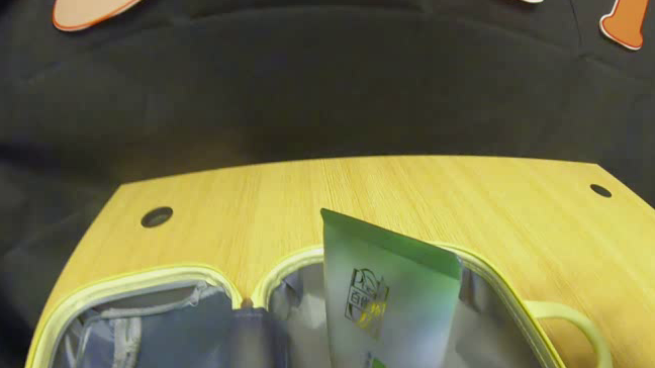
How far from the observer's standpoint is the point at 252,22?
0.43 meters

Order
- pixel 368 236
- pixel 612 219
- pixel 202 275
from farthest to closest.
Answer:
pixel 612 219 > pixel 202 275 > pixel 368 236

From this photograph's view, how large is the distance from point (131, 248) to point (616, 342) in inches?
25.62

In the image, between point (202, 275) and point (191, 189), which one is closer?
point (202, 275)

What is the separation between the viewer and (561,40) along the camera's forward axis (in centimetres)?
44.5

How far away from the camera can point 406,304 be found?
0.07 meters

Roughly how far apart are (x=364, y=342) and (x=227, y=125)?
52.7 centimetres

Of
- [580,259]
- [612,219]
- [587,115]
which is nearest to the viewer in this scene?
[580,259]

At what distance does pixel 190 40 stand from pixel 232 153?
250 millimetres

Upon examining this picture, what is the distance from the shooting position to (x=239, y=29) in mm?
437

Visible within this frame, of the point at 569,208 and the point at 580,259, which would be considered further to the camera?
the point at 569,208

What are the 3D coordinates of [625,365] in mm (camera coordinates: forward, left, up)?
(178, -314, -199)

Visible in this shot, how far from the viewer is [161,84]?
47.4cm

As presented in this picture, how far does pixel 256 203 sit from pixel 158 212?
0.17m

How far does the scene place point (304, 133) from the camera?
0.57m

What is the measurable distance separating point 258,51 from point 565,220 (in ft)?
1.90

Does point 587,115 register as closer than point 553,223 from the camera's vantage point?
No

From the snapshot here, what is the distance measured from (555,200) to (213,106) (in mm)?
619

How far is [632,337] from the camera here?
8.22 inches

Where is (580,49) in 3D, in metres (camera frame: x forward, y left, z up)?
(0.442, -0.458, 0.346)

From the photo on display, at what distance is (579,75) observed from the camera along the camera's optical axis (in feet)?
1.57

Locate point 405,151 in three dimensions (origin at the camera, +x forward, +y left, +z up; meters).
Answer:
(0.606, -0.146, 0.075)

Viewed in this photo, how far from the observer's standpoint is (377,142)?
1.934 ft
